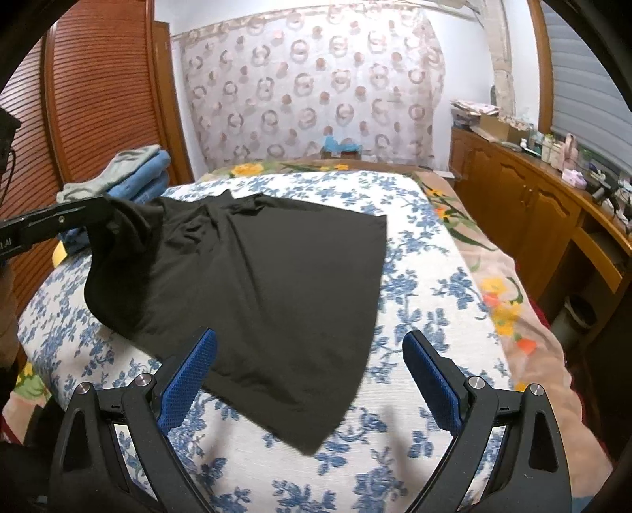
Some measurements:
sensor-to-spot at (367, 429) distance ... 4.6 in
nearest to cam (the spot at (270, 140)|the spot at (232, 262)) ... The spot at (232, 262)
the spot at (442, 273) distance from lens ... 8.3 in
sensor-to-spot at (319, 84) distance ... 63.1 in
